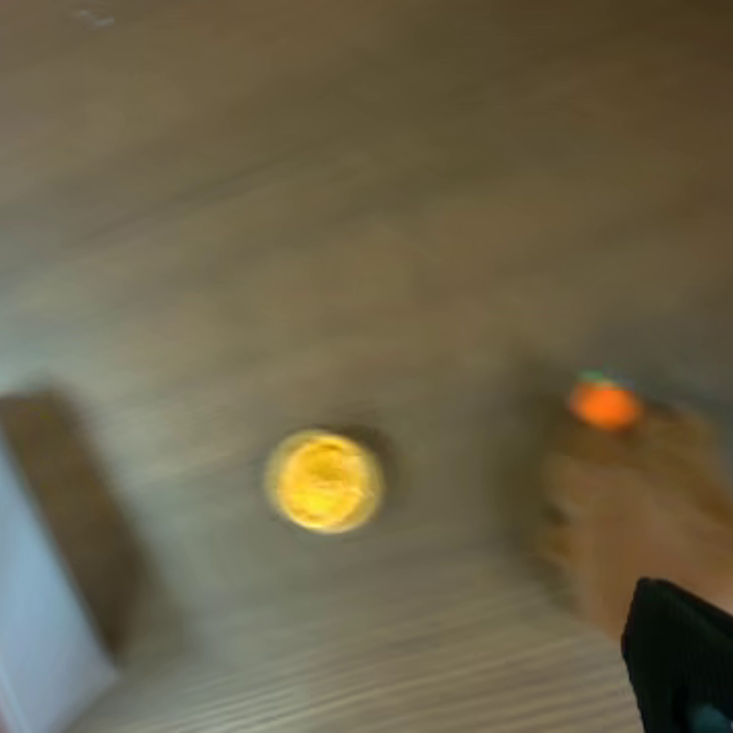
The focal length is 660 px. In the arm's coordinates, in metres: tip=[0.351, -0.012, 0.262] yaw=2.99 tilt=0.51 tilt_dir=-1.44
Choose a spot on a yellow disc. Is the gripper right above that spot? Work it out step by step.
Yellow disc: at (324, 479)
Going straight down, the gripper lands at: (380, 455)
Gap right in the image ≈ -0.028 m
Gap up in the image ≈ -0.011 m
Image right, in the arm's axes = (cos(yaw), sin(yaw)) = (cos(2.99), sin(2.99)) = (-0.989, 0.151)
Image up, in the arm's axes = (-sin(yaw), cos(yaw)) = (-0.151, -0.989)
Move = gap right × image right + gap up × image up = -0.028 × (-0.989, 0.151) + (-0.011) × (-0.151, -0.989) = (0.029, 0.007) m
Goal = tip + move = (0.351, -0.012) + (0.029, 0.007) = (0.380, -0.005) m
Length of the move = √(0.029² + 0.007²) = 0.030 m
Lined up (within 0.02 m)? 0.030 ≥ 0.02, so no
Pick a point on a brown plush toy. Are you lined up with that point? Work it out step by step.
Brown plush toy: at (650, 520)
Going straight down, the gripper lands at: (380, 455)
Gap right in the image ≈ 0.115 m
Gap up in the image ≈ -0.019 m
Image right, in the arm's axes = (cos(yaw), sin(yaw)) = (cos(2.99), sin(2.99)) = (-0.989, 0.151)
Image up, in the arm's axes = (-sin(yaw), cos(yaw)) = (-0.151, -0.989)
Move = gap right × image right + gap up × image up = 0.115 × (-0.989, 0.151) + (-0.019) × (-0.151, -0.989) = (-0.111, 0.036) m
Goal = tip + move = (0.351, -0.012) + (-0.111, 0.036) = (0.240, 0.024) m
Length of the move = √((-0.111)² + 0.036²) = 0.117 m
Lined up (within 0.02 m)? 0.117 ≥ 0.02, so no
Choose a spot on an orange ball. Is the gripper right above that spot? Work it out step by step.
Orange ball: at (605, 406)
Going straight down, the gripper lands at: (380, 455)
Gap right in the image ≈ 0.106 m
Gap up in the image ≈ 0.028 m
Image right, in the arm's axes = (cos(yaw), sin(yaw)) = (cos(2.99), sin(2.99)) = (-0.989, 0.151)
Image up, in the arm's axes = (-sin(yaw), cos(yaw)) = (-0.151, -0.989)
Move = gap right × image right + gap up × image up = 0.106 × (-0.989, 0.151) + 0.028 × (-0.151, -0.989) = (-0.109, -0.012) m
Goal = tip + move = (0.351, -0.012) + (-0.109, -0.012) = (0.242, -0.024) m
Length of the move = √((-0.109)² + (-0.012)²) = 0.110 m
Lined up (within 0.02 m)? 0.110 ≥ 0.02, so no
